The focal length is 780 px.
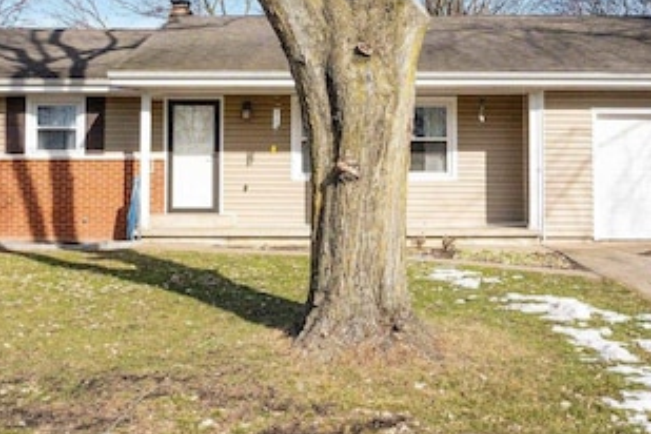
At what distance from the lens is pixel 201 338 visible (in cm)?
599

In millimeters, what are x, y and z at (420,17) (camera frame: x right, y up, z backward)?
(652, 1368, -5252)

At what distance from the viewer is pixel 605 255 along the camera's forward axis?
1079 cm

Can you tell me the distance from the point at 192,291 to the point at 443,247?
4508mm

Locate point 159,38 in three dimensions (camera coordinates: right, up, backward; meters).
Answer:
(-2.98, 3.21, -13.97)

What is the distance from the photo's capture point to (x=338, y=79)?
5.05 metres

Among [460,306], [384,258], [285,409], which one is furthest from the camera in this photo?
[460,306]

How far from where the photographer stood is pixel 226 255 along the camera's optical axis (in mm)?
10618

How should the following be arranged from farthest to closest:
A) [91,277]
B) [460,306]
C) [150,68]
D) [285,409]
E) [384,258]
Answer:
[150,68]
[91,277]
[460,306]
[384,258]
[285,409]

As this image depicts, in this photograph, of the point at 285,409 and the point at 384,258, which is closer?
the point at 285,409

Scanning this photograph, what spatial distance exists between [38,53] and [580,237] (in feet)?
33.3

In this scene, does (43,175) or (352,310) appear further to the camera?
(43,175)

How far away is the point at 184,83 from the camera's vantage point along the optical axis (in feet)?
39.0

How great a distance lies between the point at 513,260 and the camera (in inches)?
418

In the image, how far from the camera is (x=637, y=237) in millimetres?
12242

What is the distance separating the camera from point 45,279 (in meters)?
8.75

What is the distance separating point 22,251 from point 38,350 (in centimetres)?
594

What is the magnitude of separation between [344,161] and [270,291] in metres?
3.11

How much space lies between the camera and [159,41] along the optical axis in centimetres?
1378

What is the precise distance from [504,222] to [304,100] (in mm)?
8376

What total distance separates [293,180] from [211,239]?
68.8 inches

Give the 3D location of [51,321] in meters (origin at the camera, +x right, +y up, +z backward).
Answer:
(-2.29, -0.86, -6.73)

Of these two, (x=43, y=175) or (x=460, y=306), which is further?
(x=43, y=175)
